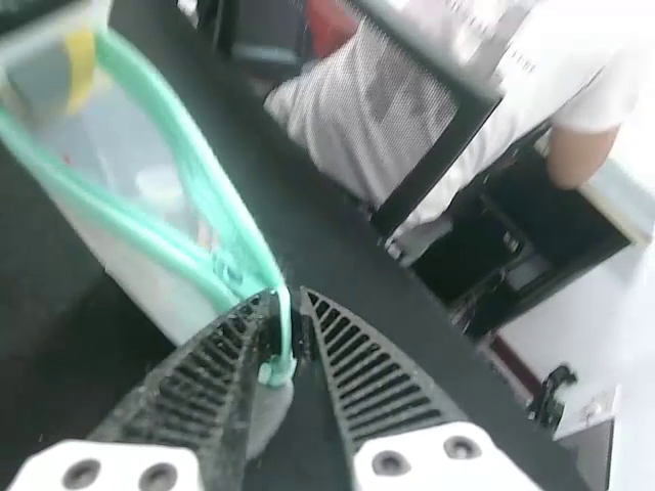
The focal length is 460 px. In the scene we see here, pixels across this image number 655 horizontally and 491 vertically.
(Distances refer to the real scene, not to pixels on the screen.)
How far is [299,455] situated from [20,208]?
0.248 m

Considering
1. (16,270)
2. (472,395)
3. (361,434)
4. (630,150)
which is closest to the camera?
(361,434)

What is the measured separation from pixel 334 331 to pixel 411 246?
748 millimetres

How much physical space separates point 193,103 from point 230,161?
86 millimetres

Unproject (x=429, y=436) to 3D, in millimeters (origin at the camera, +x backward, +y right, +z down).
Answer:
(-80, 18, 34)

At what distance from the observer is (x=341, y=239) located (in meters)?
0.477

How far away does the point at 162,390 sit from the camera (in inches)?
3.63

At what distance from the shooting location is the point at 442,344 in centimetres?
45.0

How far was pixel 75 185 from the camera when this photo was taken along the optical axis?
16.9 cm

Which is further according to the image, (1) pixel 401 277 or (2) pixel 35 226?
(1) pixel 401 277

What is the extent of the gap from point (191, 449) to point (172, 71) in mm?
510

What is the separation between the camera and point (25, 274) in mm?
287

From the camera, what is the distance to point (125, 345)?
29.0 centimetres

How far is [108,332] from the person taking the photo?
0.290 m

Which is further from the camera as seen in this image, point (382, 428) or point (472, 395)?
point (472, 395)

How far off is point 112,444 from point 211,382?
24 mm

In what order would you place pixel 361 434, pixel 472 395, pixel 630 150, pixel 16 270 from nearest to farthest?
pixel 361 434
pixel 16 270
pixel 472 395
pixel 630 150

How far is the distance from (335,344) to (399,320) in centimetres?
34.3

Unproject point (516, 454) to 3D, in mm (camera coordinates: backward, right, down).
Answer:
(-403, 168, 187)

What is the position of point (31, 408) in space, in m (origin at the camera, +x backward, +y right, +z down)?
(-0.243, -0.152, 0.089)

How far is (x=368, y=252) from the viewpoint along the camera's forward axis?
48.6 cm

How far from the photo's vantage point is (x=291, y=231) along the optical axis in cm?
44.5

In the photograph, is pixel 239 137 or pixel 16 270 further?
pixel 239 137
